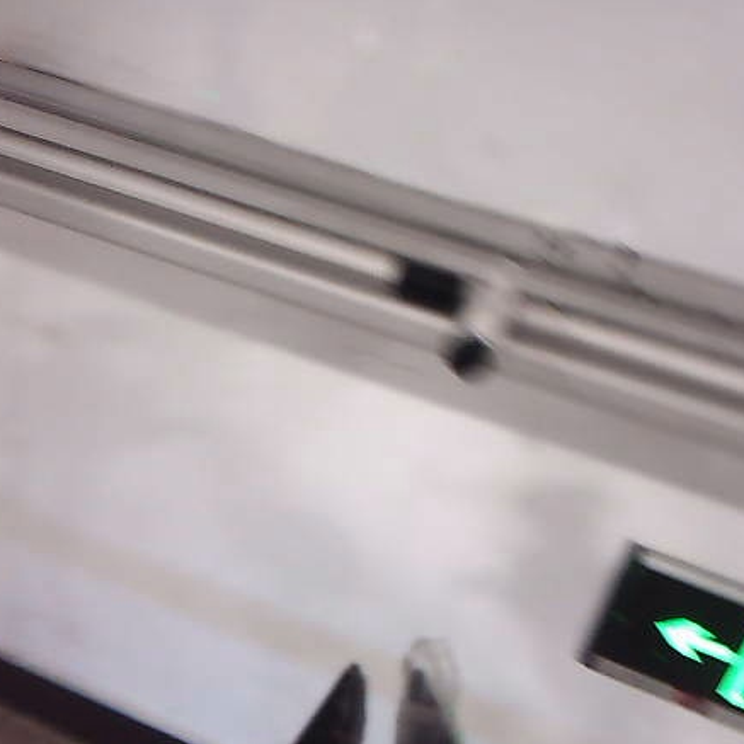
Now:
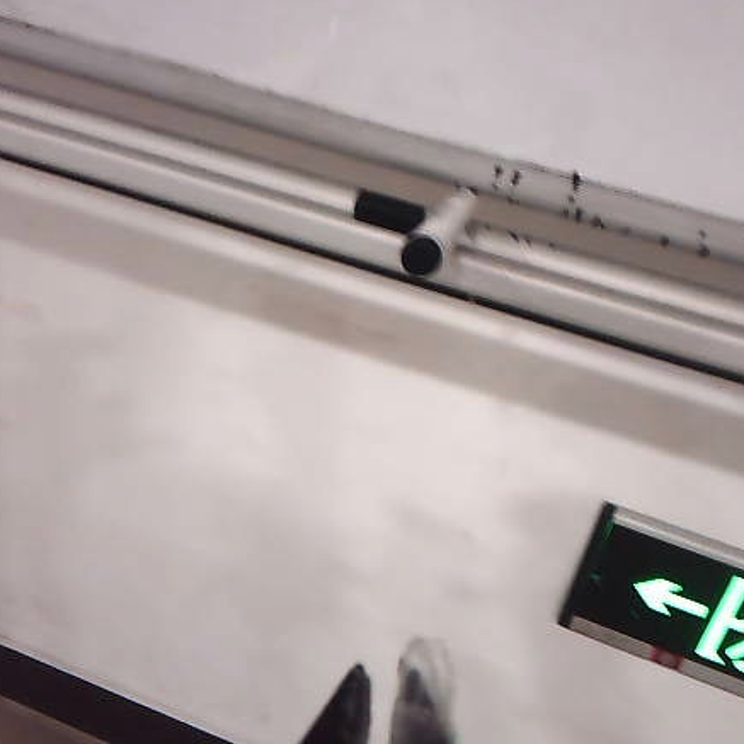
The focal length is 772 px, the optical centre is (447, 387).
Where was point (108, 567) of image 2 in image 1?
[125, 591]
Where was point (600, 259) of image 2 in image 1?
[651, 337]
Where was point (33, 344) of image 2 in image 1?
[55, 369]
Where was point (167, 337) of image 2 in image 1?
[190, 366]
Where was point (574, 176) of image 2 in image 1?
[625, 249]
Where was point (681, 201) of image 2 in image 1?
[738, 279]
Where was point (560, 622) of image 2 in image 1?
[582, 661]
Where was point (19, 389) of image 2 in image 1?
[40, 412]
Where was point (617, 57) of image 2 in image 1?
[675, 132]
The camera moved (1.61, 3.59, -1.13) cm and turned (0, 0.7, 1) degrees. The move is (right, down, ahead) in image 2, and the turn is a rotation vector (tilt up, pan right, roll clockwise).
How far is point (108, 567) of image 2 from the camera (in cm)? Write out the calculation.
In image 1: (125, 591)
Lens distortion: small
Without the rotation = (125, 591) rotated by (0, -0.7, -1) degrees = (118, 598)
Shift in y = 598 − 567 = 31 px
Pixels from centre = 598 − 387 = 211 px
Depth = (focal length × move down − pixels from centre × move ahead) / shift = (772 × 3.59 − 211 × (-1.13)) / 31 = (2771.48 − (-238.43)) / 31 = 3009.91 / 31 = 97.1 cm
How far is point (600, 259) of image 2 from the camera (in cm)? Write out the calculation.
In image 1: (651, 337)
Lens distortion: small
Without the rotation = (651, 337) rotated by (0, -0.7, -1) degrees = (640, 334)
Shift in y = 334 − 259 = 75 px
Pixels from centre = 334 − 387 = -53 px
Depth = (focal length × move down − pixels from centre × move ahead) / shift = (772 × 3.59 − (-53) × (-1.13)) / 75 = (2771.48 − 59.89) / 75 = 2711.59 / 75 = 36.2 cm
